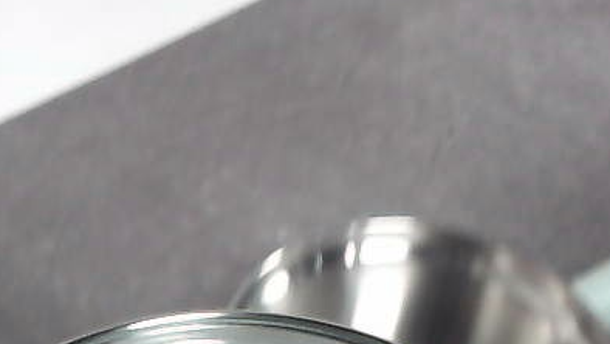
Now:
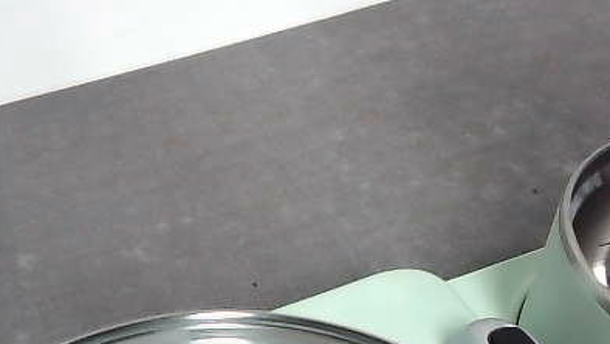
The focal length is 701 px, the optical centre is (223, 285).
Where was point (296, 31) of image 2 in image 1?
out of view
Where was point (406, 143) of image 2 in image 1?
[120, 239]
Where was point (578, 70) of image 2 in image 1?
[278, 125]
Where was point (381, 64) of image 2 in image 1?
[86, 152]
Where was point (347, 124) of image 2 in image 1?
[56, 230]
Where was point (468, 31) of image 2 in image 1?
[169, 99]
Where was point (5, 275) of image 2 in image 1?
out of view
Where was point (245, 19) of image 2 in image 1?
out of view
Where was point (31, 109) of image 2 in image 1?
out of view
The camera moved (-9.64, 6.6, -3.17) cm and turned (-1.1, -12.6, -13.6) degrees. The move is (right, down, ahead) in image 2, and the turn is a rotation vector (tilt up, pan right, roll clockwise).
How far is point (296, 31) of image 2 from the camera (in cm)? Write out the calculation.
Same point in image 1: out of view, so can't triangulate
Depth ≈ 68.3 cm
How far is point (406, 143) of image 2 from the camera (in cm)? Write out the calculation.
Same point in image 1: (120, 239)
Lens distortion: small
Corrected for the turn = (120, 239) rotated by (1.1, 12.6, 13.6) degrees = (289, 221)
Disparity in x = 289 − 406 = -117 px
Pixels from centre = 289 − 223 = 66 px
Depth = (focal length × move right − pixels from centre × move ahead) / disparity = (701 × (-9.64) − 66 × (-3.17)) / (-117) = (-6757.64 − (-209.22)) / (-117) = -6548.42 / (-117) = 56.0 cm
